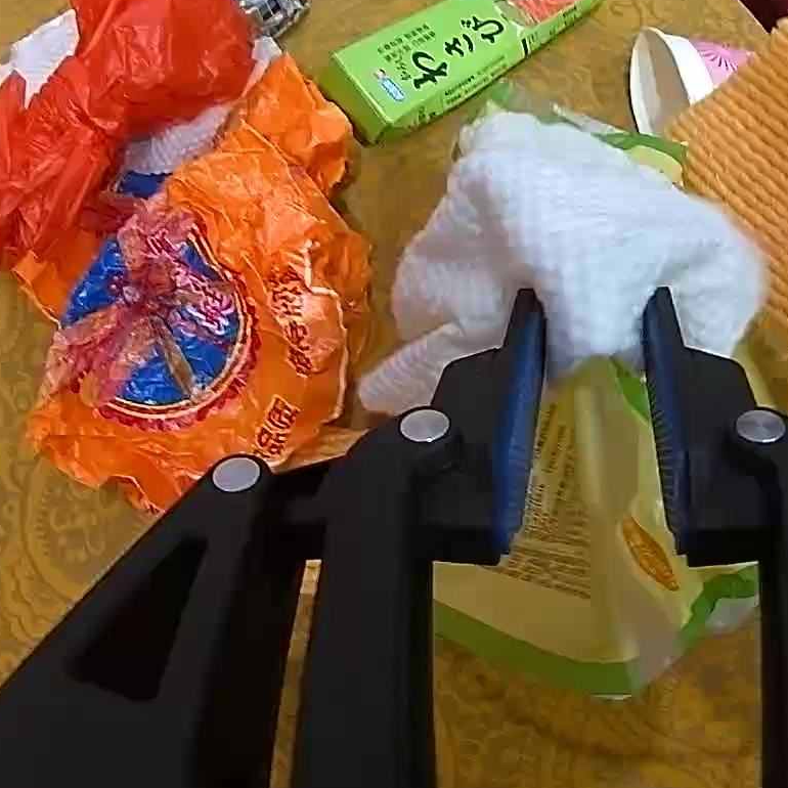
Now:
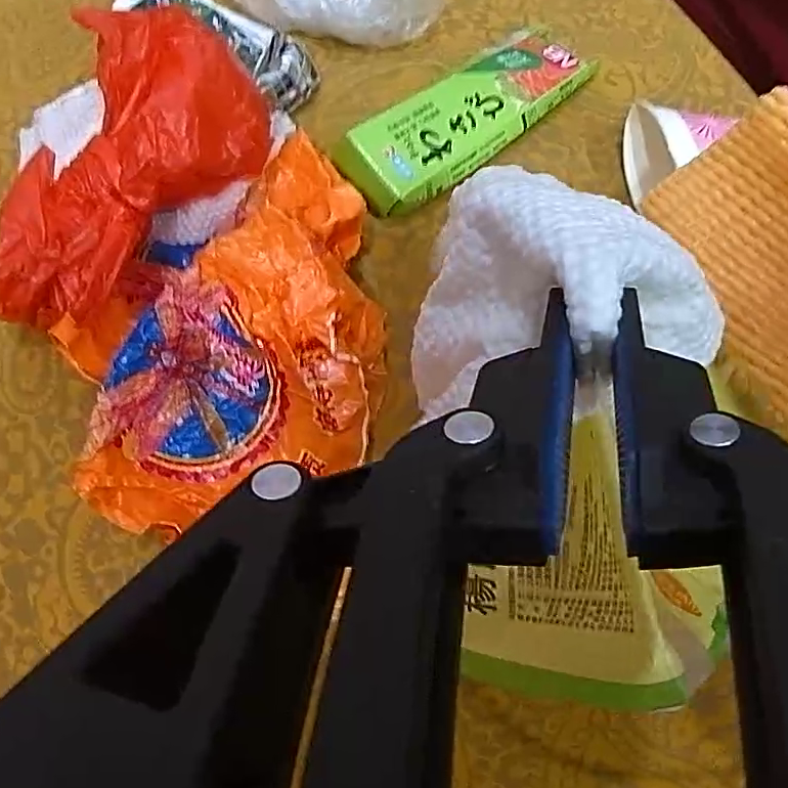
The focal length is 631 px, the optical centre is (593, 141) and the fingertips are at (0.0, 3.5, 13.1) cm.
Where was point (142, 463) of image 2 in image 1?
[101, 409]
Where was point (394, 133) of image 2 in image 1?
[385, 55]
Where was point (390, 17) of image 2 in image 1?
out of view
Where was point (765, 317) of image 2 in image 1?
[785, 254]
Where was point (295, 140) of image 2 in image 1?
[280, 64]
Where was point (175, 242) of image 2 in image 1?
[149, 171]
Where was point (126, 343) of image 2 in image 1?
[86, 276]
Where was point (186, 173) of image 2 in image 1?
[158, 91]
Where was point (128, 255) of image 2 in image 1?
[94, 183]
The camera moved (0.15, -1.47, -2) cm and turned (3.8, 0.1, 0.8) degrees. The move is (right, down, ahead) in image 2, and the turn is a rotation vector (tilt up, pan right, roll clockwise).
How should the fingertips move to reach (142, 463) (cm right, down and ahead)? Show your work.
In image 1: (101, 409)
Lens distortion: too large to triangulate
Estimated depth ≈ 14.6 cm
Right of the camera ≈ -14.7 cm
Down from the camera ≈ 10.5 cm
From the fingertips = (right, down, depth) − fingertips = (-14.7, 10.5, 14.6) − (0.0, 3.5, 13.1) = (-14.7, 7.0, 1.5) cm
Between the fingers? no
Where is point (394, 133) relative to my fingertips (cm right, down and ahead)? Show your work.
In image 1: (385, 55)
Lens distortion: too large to triangulate
Estimated depth ≈ 27.6 cm
Right of the camera ≈ -9.0 cm
Down from the camera ≈ -0.4 cm
From the fingertips = (right, down, depth) − fingertips = (-9.0, -0.4, 27.6) − (0.0, 3.5, 13.1) = (-9.0, -3.9, 14.5) cm
Between the fingers? no
